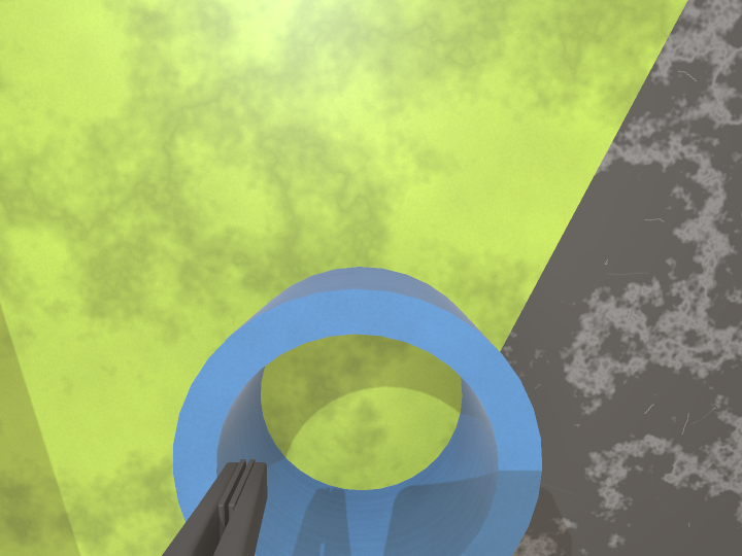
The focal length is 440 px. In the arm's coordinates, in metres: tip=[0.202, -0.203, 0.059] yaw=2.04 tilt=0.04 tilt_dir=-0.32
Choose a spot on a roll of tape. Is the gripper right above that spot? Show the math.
Roll of tape: pixel (408, 514)
Spot straight below the gripper: (299, 368)
Error right in the image ≈ 0.040 m
Error up in the image ≈ -0.045 m
Image right, in the arm's axes = (cos(yaw), sin(yaw)) = (cos(2.04), sin(2.04)) = (-0.452, 0.892)
Image up, in the arm's axes = (-sin(yaw), cos(yaw)) = (-0.892, -0.452)
Move = error right × image right + error up × image up = 0.040 × (-0.452, 0.892) + (-0.045) × (-0.892, -0.452) = (0.022, 0.056) m
Goal = tip + move = (0.202, -0.203) + (0.022, 0.056) = (0.224, -0.147) m
Distance to move = √(0.022² + 0.056²) = 0.060 m
Lined up (within 0.02 m)? 0.060 ≥ 0.02, so no
